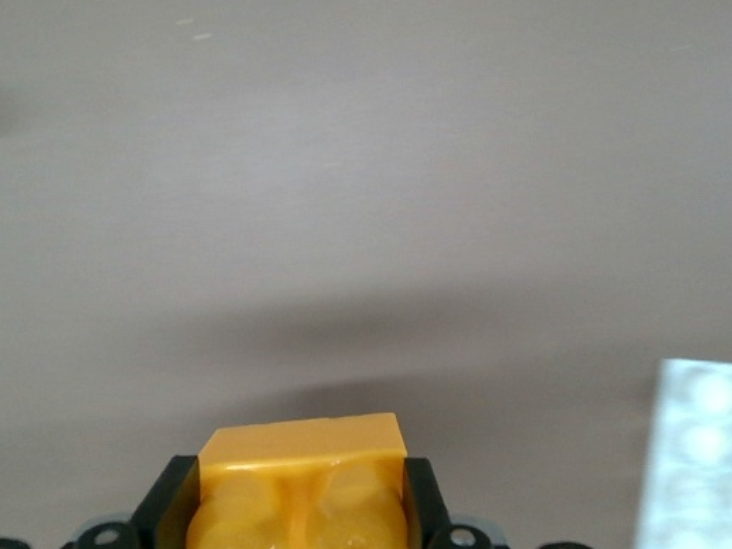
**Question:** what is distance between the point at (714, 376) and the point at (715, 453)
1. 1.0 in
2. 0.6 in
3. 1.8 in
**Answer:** 3

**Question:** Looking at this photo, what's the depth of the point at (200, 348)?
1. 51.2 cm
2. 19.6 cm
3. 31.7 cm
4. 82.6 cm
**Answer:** 3

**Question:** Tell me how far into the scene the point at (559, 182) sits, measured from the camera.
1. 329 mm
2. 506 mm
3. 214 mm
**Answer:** 1

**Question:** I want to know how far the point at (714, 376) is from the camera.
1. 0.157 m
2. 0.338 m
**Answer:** 2

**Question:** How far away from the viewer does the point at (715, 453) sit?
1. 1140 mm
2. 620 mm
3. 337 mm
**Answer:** 3

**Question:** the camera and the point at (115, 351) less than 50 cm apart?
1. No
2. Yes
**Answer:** 2

